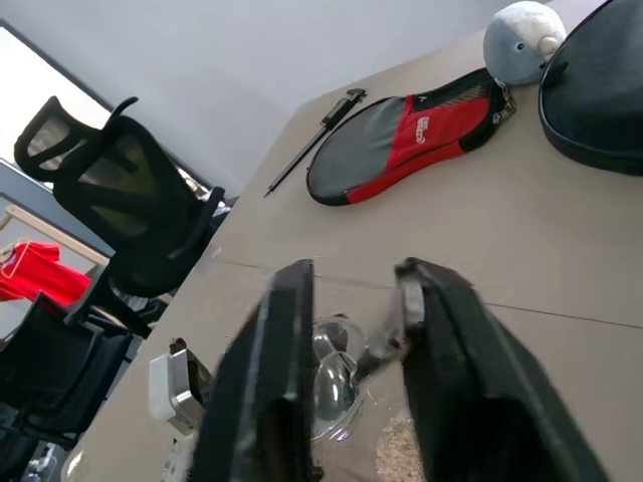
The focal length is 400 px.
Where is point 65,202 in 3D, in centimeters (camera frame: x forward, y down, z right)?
(115.2, -11.3, -73.3)

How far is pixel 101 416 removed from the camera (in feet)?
1.95

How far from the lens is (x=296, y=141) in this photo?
0.74 meters

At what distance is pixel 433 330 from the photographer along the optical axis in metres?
0.07

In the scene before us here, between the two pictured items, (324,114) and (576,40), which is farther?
(324,114)

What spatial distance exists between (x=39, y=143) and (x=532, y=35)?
3.725 feet

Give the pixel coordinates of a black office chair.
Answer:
[132,201]

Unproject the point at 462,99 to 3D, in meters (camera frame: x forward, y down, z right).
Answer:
(0.423, -0.151, 0.156)

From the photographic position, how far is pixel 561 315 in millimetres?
252

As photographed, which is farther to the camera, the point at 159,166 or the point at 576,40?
the point at 159,166

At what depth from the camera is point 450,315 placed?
0.07 metres

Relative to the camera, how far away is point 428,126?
1.429ft

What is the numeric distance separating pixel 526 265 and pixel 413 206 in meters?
0.14

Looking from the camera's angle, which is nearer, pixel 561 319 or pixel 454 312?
pixel 454 312

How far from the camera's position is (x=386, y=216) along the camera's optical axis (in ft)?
1.40

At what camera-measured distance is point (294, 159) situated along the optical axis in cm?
68.6

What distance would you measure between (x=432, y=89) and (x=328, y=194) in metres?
0.20

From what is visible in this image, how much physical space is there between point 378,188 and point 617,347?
28.1 cm
